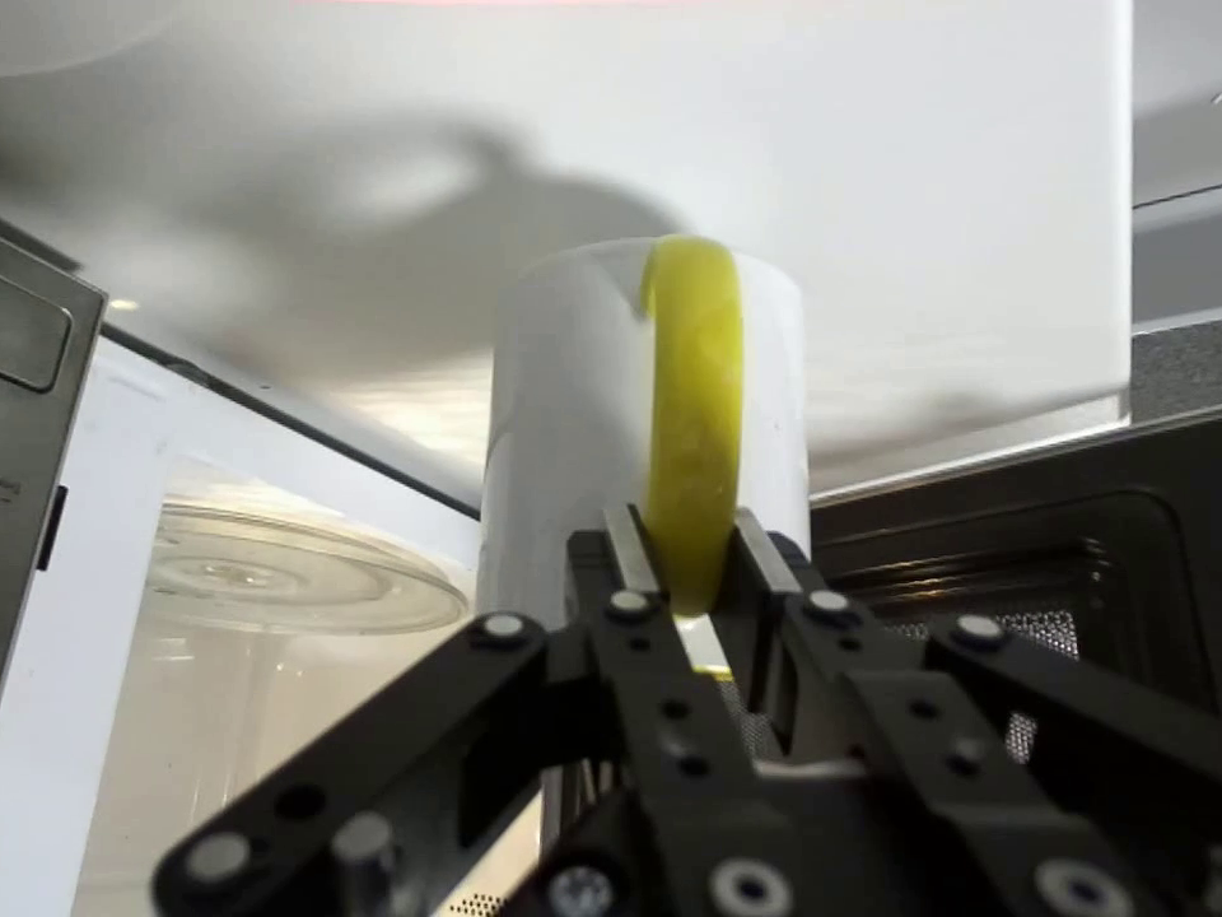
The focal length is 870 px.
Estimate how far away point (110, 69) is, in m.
0.20
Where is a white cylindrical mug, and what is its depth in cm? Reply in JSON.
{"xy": [572, 399], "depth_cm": 17.9}
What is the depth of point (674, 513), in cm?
15.5
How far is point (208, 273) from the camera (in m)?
0.28
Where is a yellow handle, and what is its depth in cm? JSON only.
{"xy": [690, 271], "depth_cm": 16.2}
